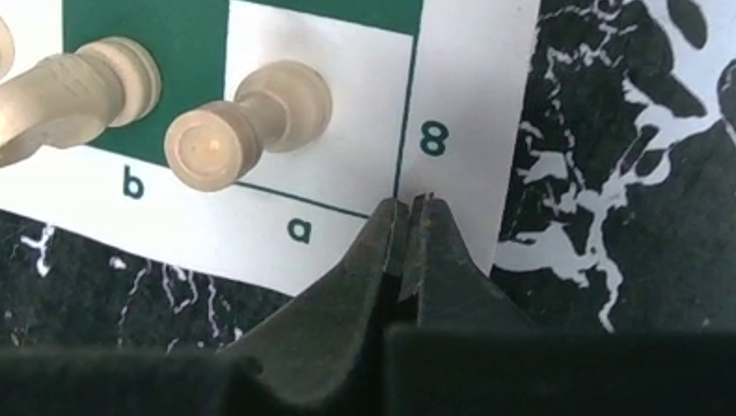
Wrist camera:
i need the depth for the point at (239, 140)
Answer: 0.134 m
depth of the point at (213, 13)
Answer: 0.152 m
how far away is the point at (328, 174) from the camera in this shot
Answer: 0.157 m
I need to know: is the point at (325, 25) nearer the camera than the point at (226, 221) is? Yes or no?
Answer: Yes
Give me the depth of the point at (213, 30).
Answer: 0.153 m
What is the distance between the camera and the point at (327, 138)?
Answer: 0.154 m
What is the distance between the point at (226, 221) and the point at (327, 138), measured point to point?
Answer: 0.031 m
